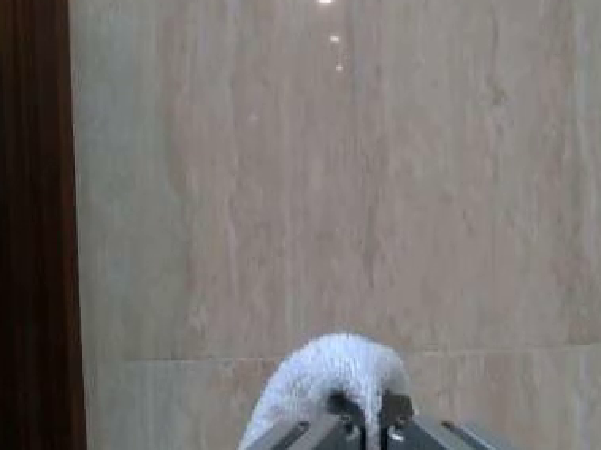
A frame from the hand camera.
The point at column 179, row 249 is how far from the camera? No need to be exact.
428 mm
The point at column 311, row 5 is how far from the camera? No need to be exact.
407 mm
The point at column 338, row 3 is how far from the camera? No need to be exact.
403 mm
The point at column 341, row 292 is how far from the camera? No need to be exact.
402 mm
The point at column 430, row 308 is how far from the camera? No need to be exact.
389 mm
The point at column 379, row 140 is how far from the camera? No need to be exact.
397 mm
